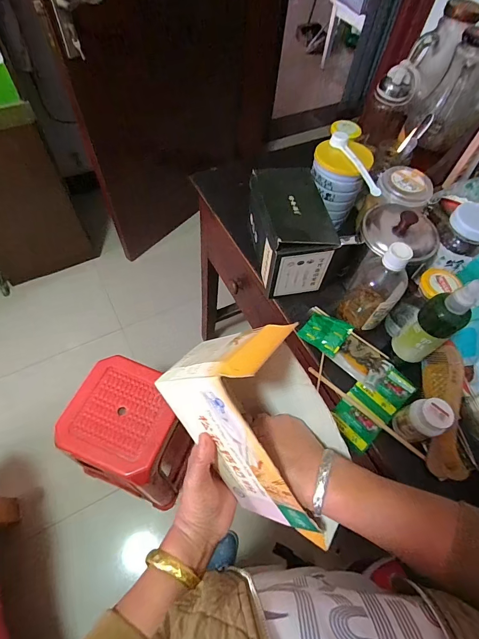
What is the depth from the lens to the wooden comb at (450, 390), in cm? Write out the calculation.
Opposite edges: (445, 343), (452, 480)
Real size across the view: about 20.2 cm
Apparent size = sqrt((452 - 445)^2 + (480 - 343)^2) = 137 px
Focal length: about 340 px
Distance from the camera = focal length * real size / apparent size = 340 * 20.2 / 137 = 50.1 cm
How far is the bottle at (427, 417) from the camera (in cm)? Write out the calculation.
Opposite edges: (393, 430), (452, 409)
Real size across the view: about 8.7 cm
Apparent size = sqrt((452 - 393)^2 + (430 - 409)^2) = 63 px
Distance from the camera = focal length * real size / apparent size = 340 * 8.7 / 63 = 47.0 cm
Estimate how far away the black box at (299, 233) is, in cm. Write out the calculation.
Opposite edges: (294, 168), (294, 294)
Real size across the view: about 22.4 cm
Apparent size = 294 - 168 = 126 px
Distance from the camera = focal length * real size / apparent size = 340 * 22.4 / 126 = 60.4 cm
